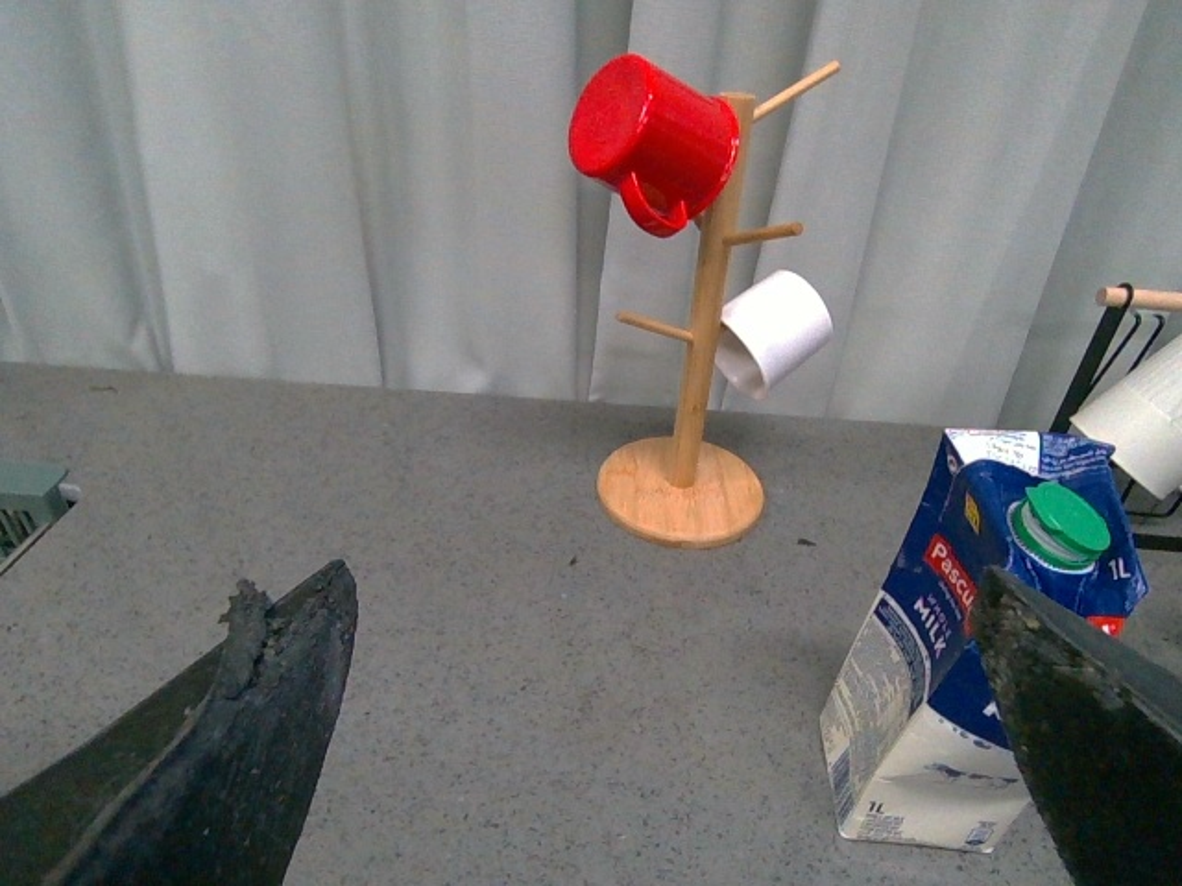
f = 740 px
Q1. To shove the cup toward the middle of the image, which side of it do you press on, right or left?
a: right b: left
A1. a: right

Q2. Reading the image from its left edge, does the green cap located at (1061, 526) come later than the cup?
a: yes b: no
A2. a: yes

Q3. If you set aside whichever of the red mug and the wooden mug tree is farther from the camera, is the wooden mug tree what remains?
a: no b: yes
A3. a: no

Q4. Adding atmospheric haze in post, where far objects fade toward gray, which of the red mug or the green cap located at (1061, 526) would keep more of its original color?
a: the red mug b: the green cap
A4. b: the green cap

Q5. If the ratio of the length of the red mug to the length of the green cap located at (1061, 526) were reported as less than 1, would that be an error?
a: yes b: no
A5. a: yes

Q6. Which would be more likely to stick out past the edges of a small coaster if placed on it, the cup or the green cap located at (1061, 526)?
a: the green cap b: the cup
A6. b: the cup

